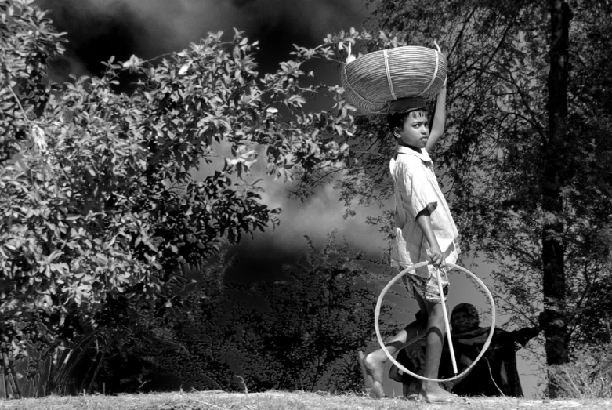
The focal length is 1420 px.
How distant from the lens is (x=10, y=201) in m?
10.3

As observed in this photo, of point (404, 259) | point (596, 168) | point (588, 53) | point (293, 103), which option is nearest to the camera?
point (404, 259)

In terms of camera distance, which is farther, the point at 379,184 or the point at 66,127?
the point at 379,184

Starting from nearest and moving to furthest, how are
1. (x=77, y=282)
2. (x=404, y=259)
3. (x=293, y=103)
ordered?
1. (x=404, y=259)
2. (x=77, y=282)
3. (x=293, y=103)

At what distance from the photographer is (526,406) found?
8109 millimetres

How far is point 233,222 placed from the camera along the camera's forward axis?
44.2ft

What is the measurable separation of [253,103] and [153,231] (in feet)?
4.69

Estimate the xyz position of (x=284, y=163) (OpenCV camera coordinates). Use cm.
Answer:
(-18, -35, 1214)

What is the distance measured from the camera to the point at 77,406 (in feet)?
29.5

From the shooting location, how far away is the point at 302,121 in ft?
43.1

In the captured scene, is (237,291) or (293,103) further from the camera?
(237,291)

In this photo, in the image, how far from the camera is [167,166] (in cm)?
1315

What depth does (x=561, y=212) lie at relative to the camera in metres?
15.0

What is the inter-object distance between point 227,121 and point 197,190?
2.64m

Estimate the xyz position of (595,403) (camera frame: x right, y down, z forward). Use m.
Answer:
(1.71, 1.17, 8.38)

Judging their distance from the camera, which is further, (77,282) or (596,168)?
(596,168)

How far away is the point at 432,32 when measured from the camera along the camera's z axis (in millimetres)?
18062

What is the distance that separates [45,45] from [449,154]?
24.7 feet

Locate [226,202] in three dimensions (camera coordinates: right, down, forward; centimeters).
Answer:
(-75, -2, 1339)

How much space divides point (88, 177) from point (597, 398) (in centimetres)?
437

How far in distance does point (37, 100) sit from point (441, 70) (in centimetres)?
425

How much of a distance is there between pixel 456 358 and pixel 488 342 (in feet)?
21.0

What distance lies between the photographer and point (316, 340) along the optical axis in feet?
61.9
